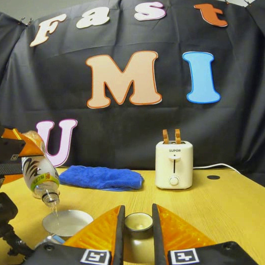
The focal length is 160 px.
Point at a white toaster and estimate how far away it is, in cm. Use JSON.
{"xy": [174, 166], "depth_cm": 50.5}
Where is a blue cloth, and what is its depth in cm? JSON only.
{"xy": [100, 176], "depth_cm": 60.1}
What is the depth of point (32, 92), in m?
0.93
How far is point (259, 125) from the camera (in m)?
0.62
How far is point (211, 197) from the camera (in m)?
0.43
